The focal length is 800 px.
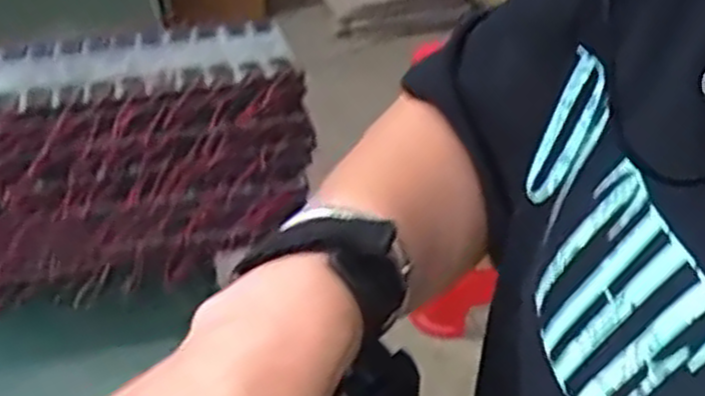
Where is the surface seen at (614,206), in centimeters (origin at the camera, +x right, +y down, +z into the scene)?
(7.9, 0.3, 24.1)

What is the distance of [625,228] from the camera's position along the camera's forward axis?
0.768ft

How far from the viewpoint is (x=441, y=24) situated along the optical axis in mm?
2687

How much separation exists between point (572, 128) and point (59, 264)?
0.925ft

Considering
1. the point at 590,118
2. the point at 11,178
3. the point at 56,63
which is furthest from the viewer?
the point at 56,63

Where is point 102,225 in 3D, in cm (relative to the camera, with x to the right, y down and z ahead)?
(-13.3, 1.5, 42.8)

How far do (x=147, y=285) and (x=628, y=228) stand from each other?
28.8cm

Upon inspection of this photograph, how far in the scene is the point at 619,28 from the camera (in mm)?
259

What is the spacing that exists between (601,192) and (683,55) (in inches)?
1.84

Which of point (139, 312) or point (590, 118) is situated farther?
point (139, 312)

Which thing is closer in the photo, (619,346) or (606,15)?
(619,346)

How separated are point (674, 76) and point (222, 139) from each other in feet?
0.848

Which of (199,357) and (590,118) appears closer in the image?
(199,357)

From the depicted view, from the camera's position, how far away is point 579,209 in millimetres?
259

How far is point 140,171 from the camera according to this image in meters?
0.425

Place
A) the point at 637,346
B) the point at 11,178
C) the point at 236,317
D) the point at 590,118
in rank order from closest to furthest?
1. the point at 637,346
2. the point at 236,317
3. the point at 590,118
4. the point at 11,178

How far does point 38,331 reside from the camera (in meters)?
0.431

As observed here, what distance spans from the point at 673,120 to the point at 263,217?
265 mm

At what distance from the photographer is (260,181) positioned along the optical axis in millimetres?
443

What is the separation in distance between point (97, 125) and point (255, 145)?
3.27 inches

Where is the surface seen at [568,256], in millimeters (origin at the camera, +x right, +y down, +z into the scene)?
(69, 19, 254)

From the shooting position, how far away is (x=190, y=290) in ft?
1.453

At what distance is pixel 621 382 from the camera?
229 mm
